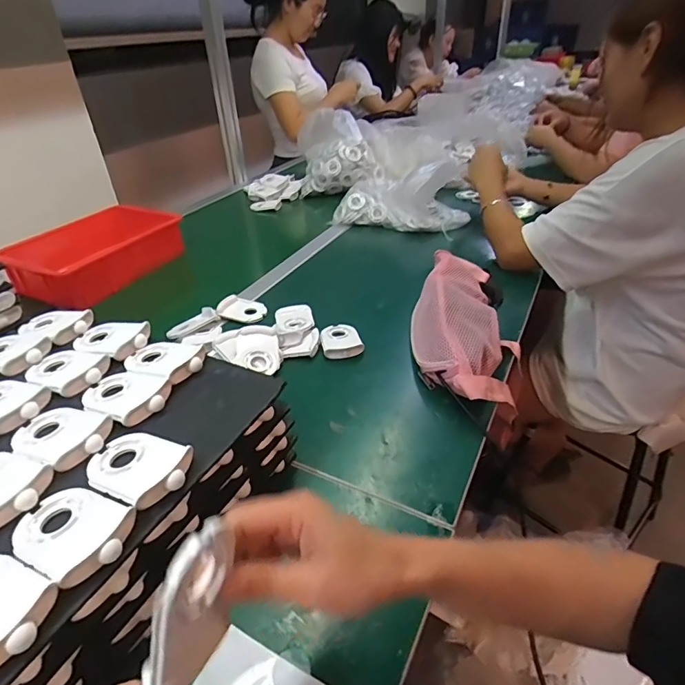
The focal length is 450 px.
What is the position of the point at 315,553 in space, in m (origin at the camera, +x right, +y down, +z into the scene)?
(-0.016, 0.126, 0.269)

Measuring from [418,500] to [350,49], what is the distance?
2.26m

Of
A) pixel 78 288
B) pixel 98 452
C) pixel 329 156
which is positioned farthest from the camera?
pixel 329 156

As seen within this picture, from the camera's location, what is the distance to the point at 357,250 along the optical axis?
3.303 ft

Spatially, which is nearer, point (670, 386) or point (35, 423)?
point (35, 423)

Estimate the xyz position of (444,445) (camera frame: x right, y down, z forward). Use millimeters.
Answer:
(120, 121, 526)

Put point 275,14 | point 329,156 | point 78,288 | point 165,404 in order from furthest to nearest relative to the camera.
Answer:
1. point 275,14
2. point 329,156
3. point 78,288
4. point 165,404

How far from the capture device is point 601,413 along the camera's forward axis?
92.4cm

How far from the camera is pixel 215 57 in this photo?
119.5cm

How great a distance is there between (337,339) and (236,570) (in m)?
0.47

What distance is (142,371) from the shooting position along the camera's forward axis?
46.7 cm

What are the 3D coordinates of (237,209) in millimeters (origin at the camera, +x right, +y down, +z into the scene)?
(-348, -439, 1486)

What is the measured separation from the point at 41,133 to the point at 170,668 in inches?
57.86

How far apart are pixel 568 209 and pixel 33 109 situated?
1357 millimetres

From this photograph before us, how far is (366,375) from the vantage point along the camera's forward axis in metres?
0.65

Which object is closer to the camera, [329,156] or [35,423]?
[35,423]

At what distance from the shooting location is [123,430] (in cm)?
41.1

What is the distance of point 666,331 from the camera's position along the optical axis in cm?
81.5

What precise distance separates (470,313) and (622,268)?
1.093ft

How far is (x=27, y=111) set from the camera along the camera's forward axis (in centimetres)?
120.1

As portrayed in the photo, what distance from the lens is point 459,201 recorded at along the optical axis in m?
1.26

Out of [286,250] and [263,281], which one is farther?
[286,250]

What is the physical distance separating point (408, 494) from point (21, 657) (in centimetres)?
33.6
